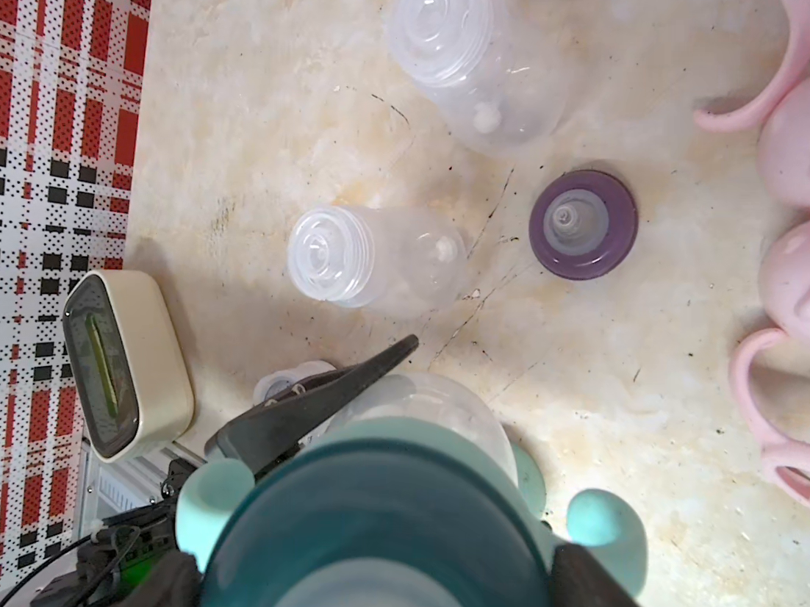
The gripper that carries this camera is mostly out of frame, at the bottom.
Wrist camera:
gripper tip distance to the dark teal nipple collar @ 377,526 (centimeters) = 2.4
